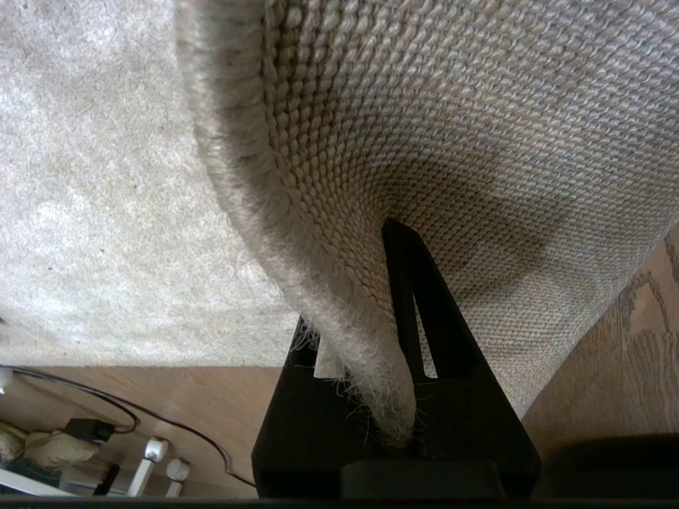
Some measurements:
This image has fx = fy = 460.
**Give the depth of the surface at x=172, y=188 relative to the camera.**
34 cm

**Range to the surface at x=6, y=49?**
27 cm

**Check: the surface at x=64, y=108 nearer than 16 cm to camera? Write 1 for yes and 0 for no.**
0

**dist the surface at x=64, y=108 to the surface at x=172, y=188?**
9 cm

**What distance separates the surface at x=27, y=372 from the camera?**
85 cm

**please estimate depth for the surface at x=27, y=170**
36 cm

